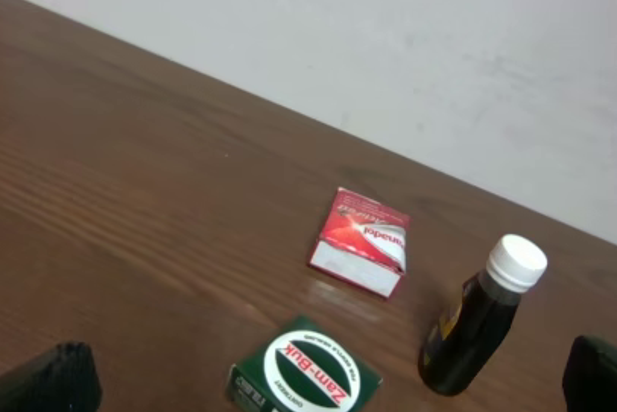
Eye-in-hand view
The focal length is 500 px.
As seen in this image, should the gripper go down or up to get clear of the green Zam-Buk box at (301, 385)?
Up
Which is farther from the gripper's fingertips, the white cap at (517, 257) or the red box at (357, 251)?
The red box
In this wrist-camera shot, is the red box at (357, 251) to the right or the left of the dark bottle at (465, 335)?
Left
Consider the green Zam-Buk box at (301, 385). Is the white cap at (517, 257) to its right or its left in the image?
Right
